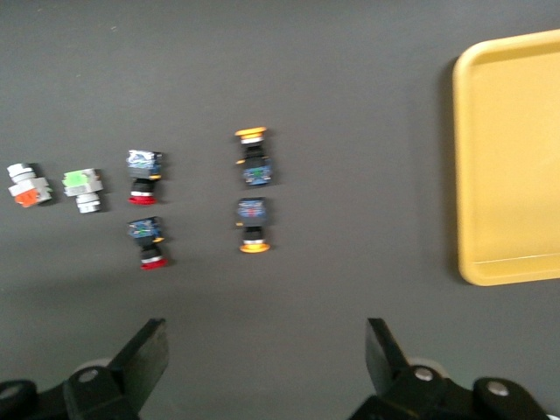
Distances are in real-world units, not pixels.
[request] Measure the straight-line distance from the spot at 527,294 to the spot at 245,87.
[reply] roughly 525 mm
[request] Work out how far the spot at 227,346 is from the spot at 436,169.
[reply] I get 430 mm.
[request] Could you check if the spot at 527,294 is closer to the camera than 1200 mm? (yes/no)
[reply] yes
[request] what depth is the spot at 339,388 at
[reply] About 571 mm from the camera.
